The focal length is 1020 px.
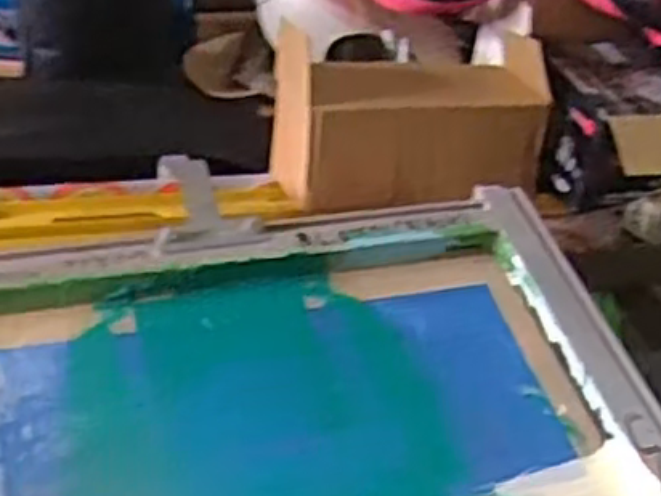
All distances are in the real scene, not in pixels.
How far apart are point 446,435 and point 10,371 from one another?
297 mm

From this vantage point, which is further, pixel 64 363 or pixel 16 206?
pixel 16 206

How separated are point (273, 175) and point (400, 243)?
160mm

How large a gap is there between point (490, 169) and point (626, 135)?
12.0 centimetres

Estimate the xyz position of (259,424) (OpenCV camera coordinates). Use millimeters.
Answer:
(-48, 118, 691)

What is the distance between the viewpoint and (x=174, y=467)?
0.657 metres

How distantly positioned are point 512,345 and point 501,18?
1.266 feet

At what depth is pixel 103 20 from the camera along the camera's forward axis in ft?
3.254

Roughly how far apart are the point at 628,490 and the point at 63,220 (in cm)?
47.3

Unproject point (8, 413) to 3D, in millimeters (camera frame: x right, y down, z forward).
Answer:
(-207, 106, 670)

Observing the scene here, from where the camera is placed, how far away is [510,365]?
2.471ft

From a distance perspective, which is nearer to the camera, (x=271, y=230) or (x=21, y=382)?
(x=21, y=382)

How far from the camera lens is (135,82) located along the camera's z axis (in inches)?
39.84

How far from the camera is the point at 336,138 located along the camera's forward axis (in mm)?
830

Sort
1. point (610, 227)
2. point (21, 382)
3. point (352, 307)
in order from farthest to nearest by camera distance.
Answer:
point (610, 227)
point (352, 307)
point (21, 382)

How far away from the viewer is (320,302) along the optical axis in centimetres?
77.1

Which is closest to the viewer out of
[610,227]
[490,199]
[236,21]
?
[490,199]

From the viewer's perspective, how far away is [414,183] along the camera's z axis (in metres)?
0.872

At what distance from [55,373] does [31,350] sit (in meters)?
0.028

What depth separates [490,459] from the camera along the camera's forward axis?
2.261 feet

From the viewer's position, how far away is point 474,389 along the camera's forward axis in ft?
2.411

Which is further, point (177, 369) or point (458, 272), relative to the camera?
point (458, 272)

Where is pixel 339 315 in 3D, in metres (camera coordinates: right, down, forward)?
(0.007, 0.050, 0.765)
